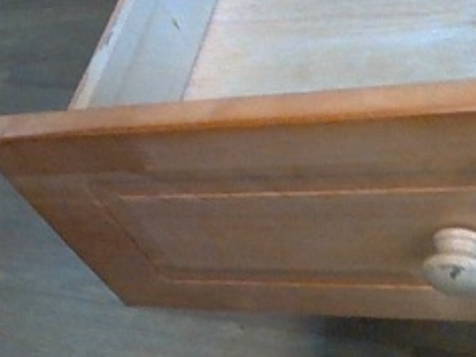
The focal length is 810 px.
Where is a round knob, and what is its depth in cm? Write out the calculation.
Position in the image: (456, 267)
Opposite edges: (458, 228), (458, 293)
Size in the image = 293 - 228 = 65 px
Real size: about 2.3 cm
Depth = focal length * real size / size in the image = 810 * 2.3 / 65 = 28.7 cm
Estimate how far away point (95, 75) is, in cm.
38.7
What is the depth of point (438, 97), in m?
0.253
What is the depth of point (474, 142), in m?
0.257
